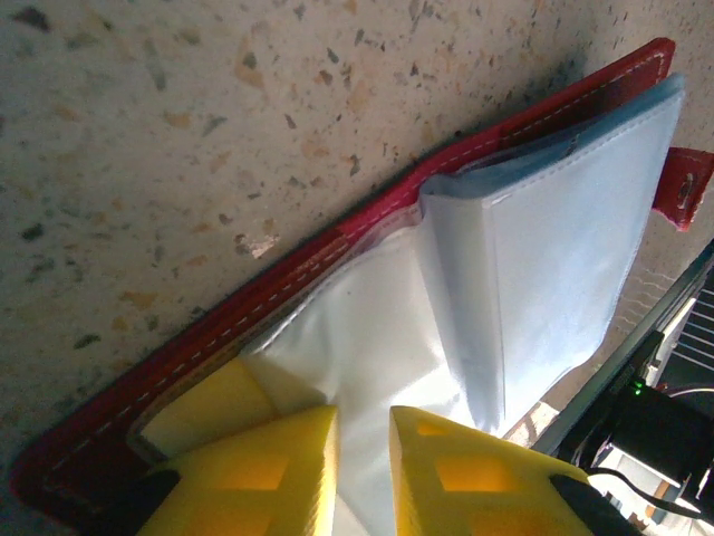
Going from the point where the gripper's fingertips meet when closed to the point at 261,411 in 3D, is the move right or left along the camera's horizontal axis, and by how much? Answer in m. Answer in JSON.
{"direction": "left", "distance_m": 0.019}

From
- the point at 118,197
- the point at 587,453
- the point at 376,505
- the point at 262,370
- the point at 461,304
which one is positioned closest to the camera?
the point at 118,197

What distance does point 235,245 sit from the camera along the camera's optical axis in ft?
0.217

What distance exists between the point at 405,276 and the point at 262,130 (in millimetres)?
42

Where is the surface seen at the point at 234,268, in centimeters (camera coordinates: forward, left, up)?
(6.8, 1.9, 0.0)

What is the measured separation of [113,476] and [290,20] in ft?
0.234

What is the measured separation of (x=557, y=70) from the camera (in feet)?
0.364

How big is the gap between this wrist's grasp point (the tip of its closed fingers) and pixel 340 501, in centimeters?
3.0

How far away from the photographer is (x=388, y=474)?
116mm

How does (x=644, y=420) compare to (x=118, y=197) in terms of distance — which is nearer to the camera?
(x=118, y=197)

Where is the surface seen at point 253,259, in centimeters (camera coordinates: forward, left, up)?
(6.9, 1.6, 0.1)

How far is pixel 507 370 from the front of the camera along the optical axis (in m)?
0.109

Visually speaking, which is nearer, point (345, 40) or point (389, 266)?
point (345, 40)

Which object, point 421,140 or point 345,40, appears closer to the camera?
point 345,40

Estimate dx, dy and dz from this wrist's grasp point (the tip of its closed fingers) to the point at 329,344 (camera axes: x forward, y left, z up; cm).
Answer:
(-1.0, 0.6, 2.0)

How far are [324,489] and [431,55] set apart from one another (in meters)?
0.077

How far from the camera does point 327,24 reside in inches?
2.45

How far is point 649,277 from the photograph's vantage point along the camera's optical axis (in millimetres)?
325

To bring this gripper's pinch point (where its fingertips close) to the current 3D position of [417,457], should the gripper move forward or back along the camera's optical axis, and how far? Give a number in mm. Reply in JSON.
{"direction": "back", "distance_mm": 26}

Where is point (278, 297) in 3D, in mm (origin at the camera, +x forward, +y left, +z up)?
(74, 13, -5)

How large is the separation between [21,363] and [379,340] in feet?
0.199

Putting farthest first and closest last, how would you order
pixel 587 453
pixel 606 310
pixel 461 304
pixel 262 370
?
pixel 587 453 → pixel 606 310 → pixel 461 304 → pixel 262 370

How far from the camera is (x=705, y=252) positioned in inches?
18.77

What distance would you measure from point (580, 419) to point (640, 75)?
11.53 inches

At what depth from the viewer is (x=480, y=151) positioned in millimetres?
93

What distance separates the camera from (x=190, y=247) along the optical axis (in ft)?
0.201

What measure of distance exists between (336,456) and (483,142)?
72mm
